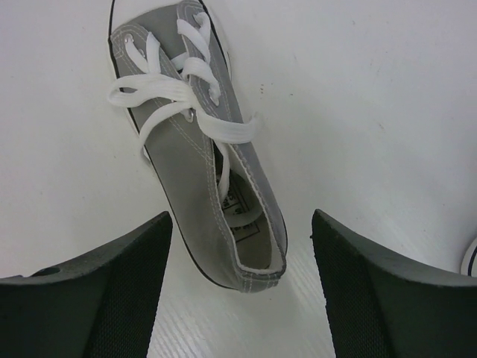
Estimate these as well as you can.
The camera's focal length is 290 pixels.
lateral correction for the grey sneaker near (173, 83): Left
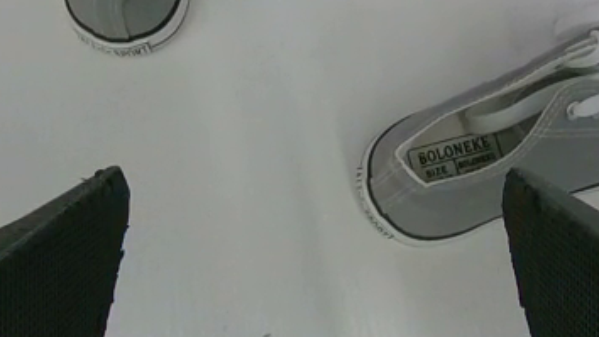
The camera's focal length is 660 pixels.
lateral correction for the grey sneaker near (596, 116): Right
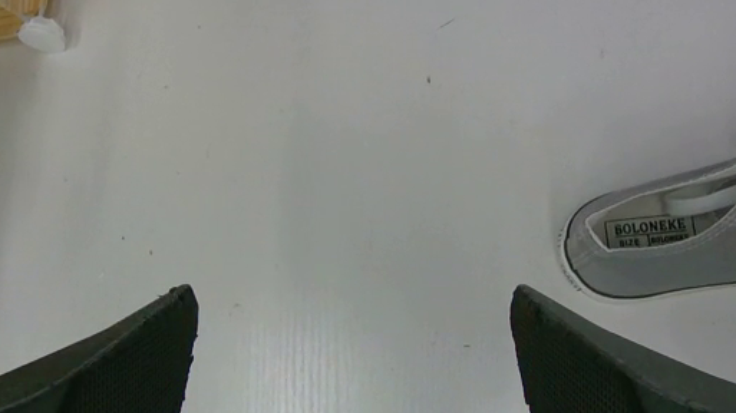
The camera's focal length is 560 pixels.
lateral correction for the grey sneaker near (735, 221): Right
